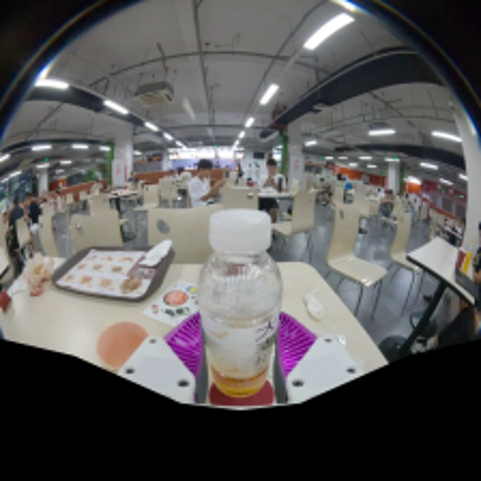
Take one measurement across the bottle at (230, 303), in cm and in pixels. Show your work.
Real size ≈ 4.5 cm
Endpoints: (200, 303), (280, 303)
Apparent size = 280 - 200 = 80 px
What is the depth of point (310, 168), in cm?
704.2
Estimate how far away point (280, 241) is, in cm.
297.2
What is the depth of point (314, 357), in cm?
7.5
